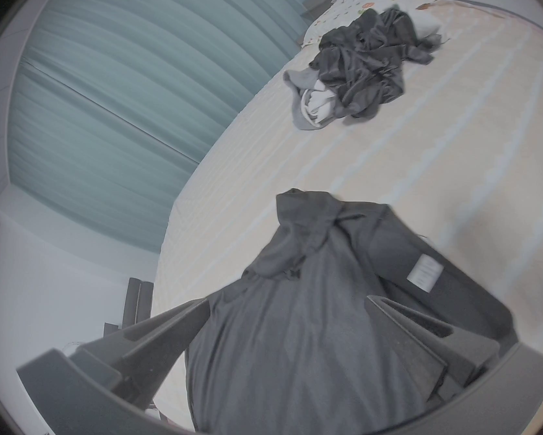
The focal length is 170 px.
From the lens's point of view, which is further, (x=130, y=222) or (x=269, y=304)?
(x=130, y=222)

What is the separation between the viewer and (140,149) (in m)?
1.248

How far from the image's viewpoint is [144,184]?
1.497m

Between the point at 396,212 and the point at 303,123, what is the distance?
0.924 feet

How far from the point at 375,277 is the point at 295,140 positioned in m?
0.333

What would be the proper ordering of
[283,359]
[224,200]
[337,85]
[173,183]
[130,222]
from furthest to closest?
[130,222]
[173,183]
[224,200]
[337,85]
[283,359]

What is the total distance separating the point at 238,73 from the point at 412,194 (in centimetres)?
145.3

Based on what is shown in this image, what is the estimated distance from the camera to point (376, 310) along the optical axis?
7.1 centimetres

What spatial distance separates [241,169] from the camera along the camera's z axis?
530 millimetres

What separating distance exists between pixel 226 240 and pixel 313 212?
26.4 centimetres

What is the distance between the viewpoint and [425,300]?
0.107 metres

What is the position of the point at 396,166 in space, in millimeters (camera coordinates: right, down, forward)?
(164, -68, 182)

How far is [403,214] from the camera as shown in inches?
6.25

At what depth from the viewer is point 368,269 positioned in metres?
0.165

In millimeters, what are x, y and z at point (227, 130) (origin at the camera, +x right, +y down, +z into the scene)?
(-285, -552, 992)

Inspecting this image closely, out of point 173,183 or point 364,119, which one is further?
point 173,183

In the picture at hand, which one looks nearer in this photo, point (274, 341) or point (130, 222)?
point (274, 341)

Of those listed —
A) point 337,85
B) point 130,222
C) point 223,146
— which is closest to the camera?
point 337,85

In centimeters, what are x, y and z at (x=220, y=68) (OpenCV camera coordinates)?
(-40.2, -111.0, 98.2)

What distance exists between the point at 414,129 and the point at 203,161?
3.941ft

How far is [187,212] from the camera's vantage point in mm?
843

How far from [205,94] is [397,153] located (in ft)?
4.729

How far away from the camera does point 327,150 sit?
28.6 cm
